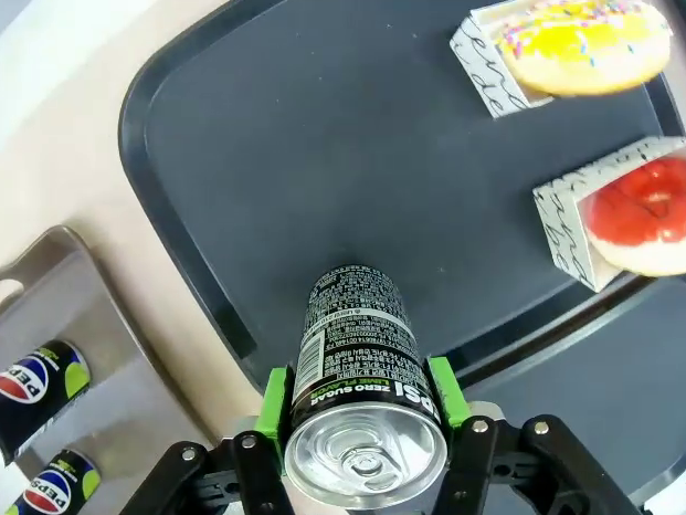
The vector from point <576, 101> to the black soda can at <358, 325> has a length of 196 mm.
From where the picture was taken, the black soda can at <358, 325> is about 142 mm away.
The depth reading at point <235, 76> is 212 mm.
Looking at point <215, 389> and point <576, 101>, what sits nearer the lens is point <576, 101>.
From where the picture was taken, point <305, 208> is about 229 mm away.
